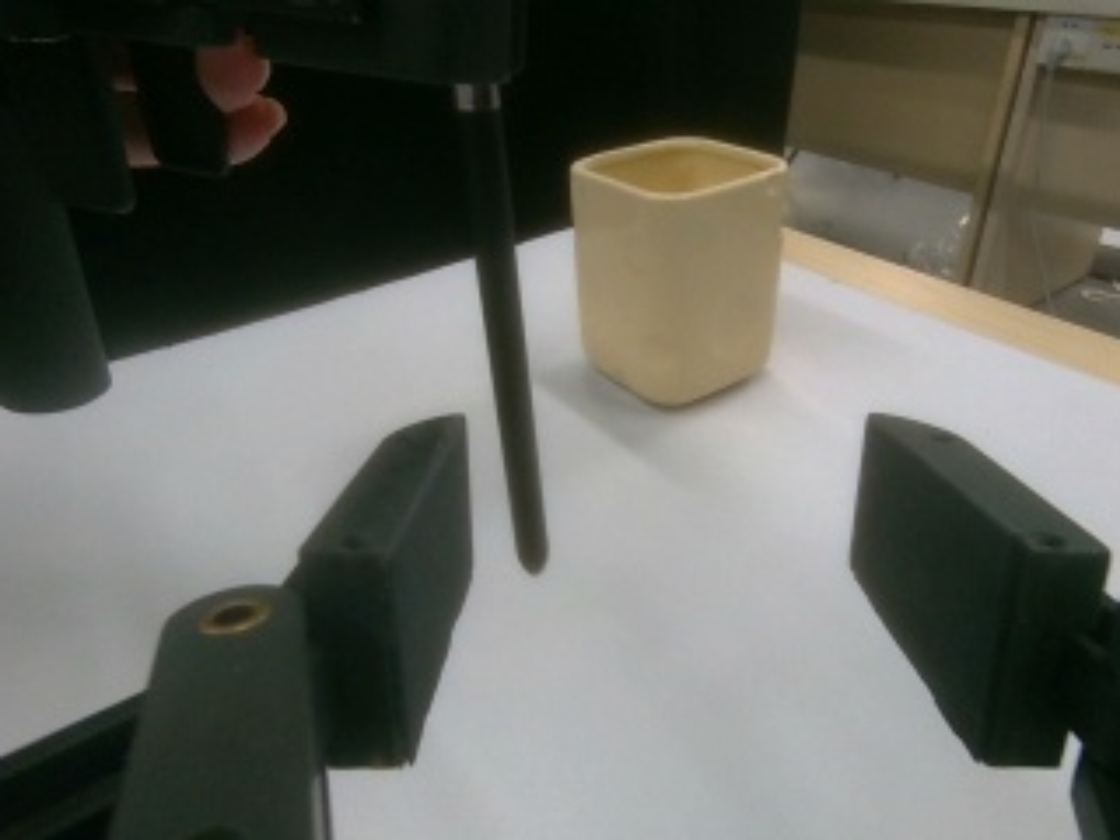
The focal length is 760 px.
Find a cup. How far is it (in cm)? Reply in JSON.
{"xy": [673, 201], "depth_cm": 31.0}
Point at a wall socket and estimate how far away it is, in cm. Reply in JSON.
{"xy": [1097, 43], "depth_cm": 126.0}
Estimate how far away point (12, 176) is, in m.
0.153
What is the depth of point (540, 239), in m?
0.551
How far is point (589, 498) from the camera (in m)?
0.314
